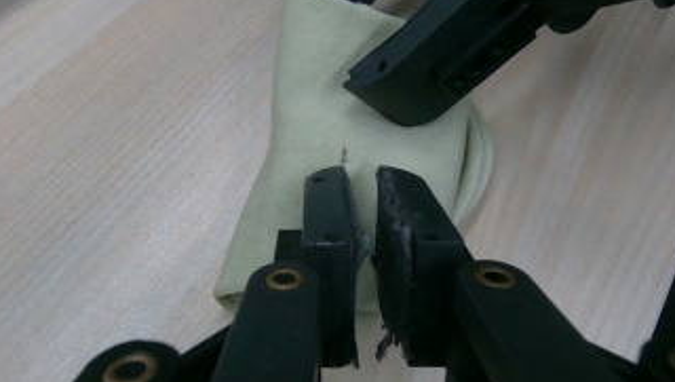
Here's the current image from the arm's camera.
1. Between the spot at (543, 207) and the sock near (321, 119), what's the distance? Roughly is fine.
8 centimetres.
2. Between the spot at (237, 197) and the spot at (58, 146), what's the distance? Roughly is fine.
6 centimetres.
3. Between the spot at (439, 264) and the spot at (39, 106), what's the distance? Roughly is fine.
13 centimetres.
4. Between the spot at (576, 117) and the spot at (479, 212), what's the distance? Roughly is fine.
5 centimetres.
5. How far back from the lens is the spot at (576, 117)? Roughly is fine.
16 centimetres.
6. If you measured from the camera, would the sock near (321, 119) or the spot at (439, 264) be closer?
The spot at (439, 264).
